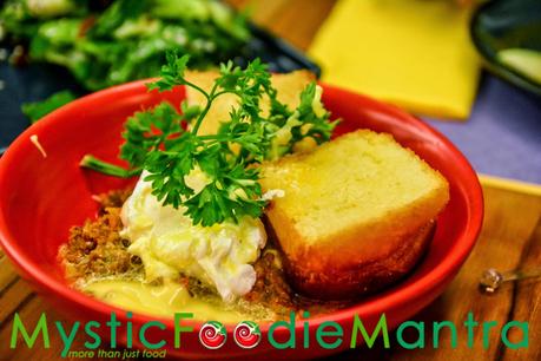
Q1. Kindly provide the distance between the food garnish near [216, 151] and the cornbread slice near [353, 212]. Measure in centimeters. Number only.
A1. 5.2

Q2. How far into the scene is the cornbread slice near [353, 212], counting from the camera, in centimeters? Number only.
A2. 35.3

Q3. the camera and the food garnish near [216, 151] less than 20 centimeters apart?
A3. No.

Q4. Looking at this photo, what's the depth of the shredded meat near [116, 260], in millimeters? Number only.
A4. 368

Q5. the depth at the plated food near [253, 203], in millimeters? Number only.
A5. 356

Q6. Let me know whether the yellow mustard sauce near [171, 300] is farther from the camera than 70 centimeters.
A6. No.

